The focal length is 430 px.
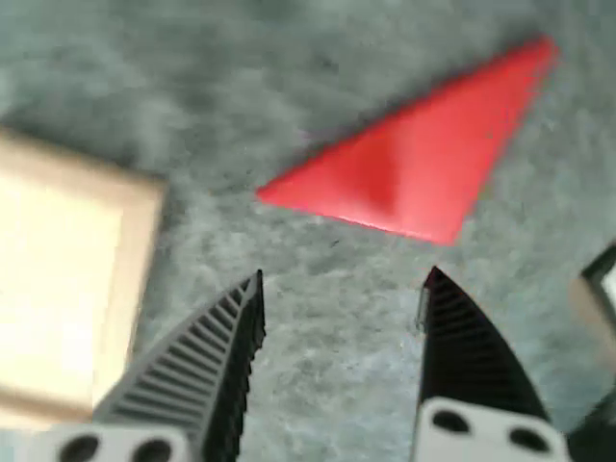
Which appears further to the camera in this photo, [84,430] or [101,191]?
[101,191]

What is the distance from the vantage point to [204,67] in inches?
5.20

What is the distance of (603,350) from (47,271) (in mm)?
221

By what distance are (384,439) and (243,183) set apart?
0.443 feet

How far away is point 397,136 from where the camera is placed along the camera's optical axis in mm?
134

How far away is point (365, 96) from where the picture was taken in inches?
5.36

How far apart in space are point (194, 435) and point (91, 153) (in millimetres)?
106

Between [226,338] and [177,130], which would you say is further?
[177,130]

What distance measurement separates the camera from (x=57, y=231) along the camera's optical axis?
5.99 inches

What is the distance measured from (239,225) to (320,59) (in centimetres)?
6.2

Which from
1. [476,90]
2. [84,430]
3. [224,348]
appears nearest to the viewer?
[84,430]

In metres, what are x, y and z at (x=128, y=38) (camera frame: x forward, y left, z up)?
(0.128, 0.052, 0.057)

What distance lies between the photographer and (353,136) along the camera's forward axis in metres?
0.139

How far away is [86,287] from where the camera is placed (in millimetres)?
162

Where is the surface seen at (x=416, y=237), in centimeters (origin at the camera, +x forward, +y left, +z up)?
(15.7, -4.0, -0.2)

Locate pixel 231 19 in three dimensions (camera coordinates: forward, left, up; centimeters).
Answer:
(12.7, 2.2, 6.2)

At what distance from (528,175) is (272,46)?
94mm

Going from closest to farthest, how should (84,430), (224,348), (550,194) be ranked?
(84,430) < (224,348) < (550,194)

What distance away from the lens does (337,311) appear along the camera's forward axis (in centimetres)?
17.0

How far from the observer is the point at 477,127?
133 mm

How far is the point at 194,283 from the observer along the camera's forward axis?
6.48 inches

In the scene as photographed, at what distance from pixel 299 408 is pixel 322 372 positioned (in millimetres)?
22
